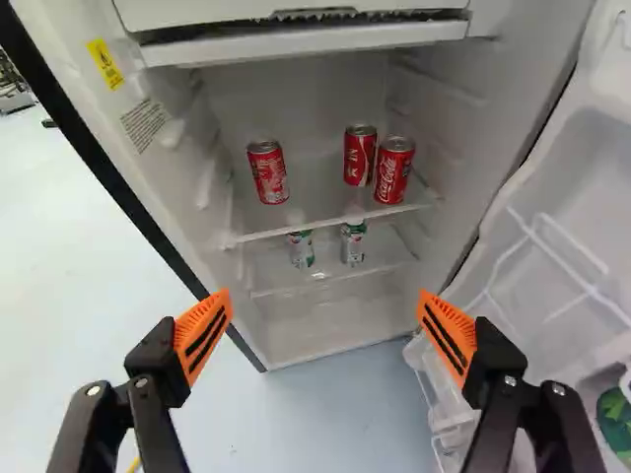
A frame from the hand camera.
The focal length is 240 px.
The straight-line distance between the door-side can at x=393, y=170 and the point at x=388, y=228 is 10.7 inches.
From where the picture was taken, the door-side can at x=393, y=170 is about 14.9 inches away.
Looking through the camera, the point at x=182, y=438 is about 20.0 inches away.
